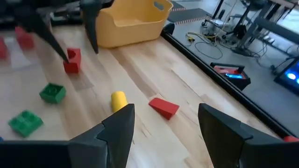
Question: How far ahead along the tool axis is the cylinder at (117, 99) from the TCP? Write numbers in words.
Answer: eighteen centimetres

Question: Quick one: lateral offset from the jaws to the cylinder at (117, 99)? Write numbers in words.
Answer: left eight centimetres

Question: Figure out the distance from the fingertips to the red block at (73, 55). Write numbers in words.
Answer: thirty-five centimetres

